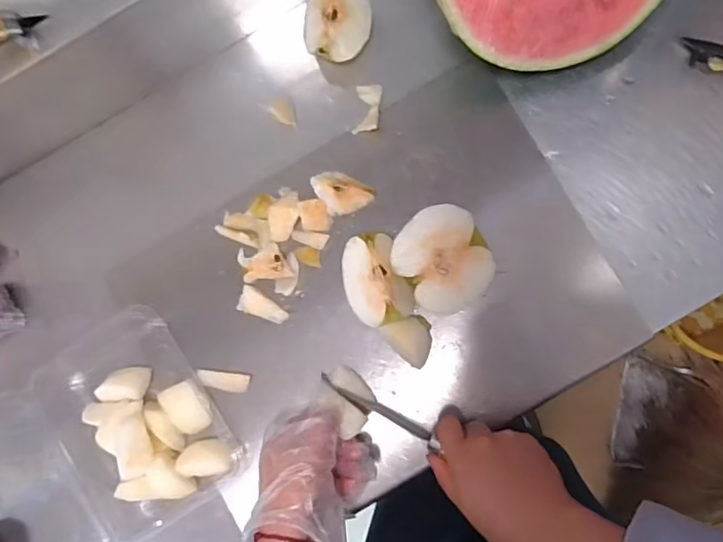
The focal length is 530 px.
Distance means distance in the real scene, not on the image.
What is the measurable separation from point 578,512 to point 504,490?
0.05m

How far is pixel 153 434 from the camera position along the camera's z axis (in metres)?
0.48

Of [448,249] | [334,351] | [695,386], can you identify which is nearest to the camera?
[448,249]

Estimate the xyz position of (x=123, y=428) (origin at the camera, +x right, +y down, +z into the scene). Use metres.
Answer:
(-0.195, 0.134, 0.479)

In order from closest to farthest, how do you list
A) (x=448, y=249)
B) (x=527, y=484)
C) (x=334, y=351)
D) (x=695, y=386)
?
(x=527, y=484) < (x=448, y=249) < (x=334, y=351) < (x=695, y=386)

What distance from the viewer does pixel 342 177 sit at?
1.546ft

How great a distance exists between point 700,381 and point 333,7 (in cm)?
107.5

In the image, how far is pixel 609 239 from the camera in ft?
1.44

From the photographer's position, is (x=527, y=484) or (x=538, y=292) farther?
(x=538, y=292)

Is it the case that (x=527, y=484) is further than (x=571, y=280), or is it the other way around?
(x=571, y=280)

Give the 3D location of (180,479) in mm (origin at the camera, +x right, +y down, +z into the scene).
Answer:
(-148, 179, 473)

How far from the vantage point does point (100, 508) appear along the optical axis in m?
0.49

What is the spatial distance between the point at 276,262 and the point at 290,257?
1.7 centimetres

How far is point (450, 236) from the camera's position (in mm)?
426

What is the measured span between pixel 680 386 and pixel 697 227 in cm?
85.7

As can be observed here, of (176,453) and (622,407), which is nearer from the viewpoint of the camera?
(176,453)

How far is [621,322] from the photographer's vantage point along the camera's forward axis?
425mm

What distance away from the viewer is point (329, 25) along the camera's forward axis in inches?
18.58

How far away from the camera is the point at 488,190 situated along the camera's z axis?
465 millimetres

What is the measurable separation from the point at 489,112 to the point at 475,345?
21.0 centimetres

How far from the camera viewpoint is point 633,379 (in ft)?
3.73

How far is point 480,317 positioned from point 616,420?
895 mm

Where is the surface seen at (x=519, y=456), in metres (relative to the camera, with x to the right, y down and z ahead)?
(0.119, 0.139, 0.376)
